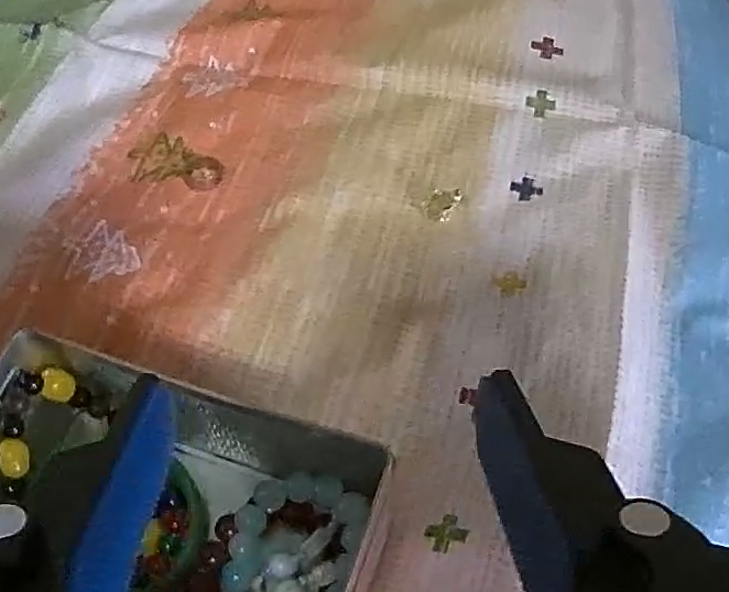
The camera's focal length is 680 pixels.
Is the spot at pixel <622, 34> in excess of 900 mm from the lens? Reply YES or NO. NO
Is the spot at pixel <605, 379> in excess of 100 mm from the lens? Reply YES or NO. YES
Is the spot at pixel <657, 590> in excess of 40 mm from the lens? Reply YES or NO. YES
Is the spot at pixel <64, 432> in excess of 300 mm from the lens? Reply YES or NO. NO
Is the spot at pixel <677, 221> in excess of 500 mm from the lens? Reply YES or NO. NO
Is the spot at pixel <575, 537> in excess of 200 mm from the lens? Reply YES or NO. NO
